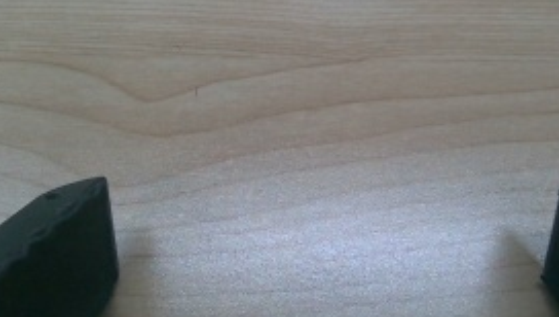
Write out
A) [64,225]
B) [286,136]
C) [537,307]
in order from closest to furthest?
[64,225] < [537,307] < [286,136]

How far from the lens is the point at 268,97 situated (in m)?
0.131

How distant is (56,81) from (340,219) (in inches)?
3.68

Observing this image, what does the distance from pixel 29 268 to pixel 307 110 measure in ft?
0.278

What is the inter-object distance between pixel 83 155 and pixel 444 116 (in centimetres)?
10.2

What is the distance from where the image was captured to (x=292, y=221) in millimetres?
113

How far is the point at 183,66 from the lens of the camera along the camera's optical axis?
5.40 inches

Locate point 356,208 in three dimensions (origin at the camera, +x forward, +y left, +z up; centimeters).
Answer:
(11.4, -2.0, -1.3)

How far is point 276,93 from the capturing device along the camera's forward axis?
0.432ft

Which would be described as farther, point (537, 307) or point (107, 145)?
point (107, 145)

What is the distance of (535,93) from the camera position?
13.0 cm

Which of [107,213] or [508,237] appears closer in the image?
[107,213]

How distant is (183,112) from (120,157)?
0.85 inches

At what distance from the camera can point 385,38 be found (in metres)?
0.141

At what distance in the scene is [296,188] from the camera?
11.7 cm

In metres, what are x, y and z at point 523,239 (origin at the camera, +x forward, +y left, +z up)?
(0.109, -0.061, -0.020)

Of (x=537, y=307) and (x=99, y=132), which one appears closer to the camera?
(x=537, y=307)

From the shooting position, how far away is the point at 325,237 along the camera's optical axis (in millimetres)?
111

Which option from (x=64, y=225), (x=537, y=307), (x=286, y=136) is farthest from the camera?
(x=286, y=136)

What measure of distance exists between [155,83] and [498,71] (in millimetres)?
104

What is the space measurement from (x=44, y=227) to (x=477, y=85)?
0.119 meters

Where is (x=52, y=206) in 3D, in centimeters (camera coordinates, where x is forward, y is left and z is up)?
(7.4, 3.7, -0.8)

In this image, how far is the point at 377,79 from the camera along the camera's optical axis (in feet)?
0.438
